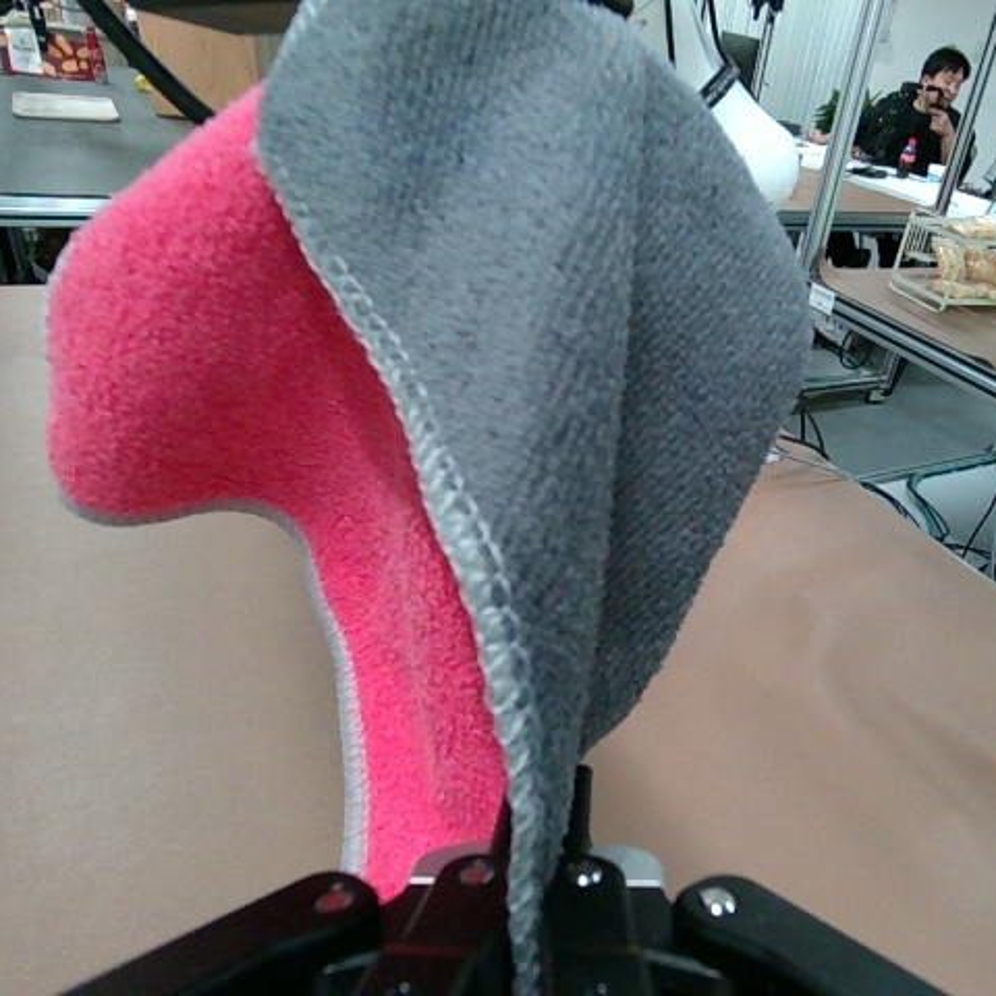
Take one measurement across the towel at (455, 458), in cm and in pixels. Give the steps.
True size ≈ 12.7 cm
Endpoints: (53, 287), (708, 566)
Size in pixels = √((708 - 53)² + (566 - 287)²) = 712 px
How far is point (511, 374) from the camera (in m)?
0.119
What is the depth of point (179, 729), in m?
0.550
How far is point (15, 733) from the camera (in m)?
0.532
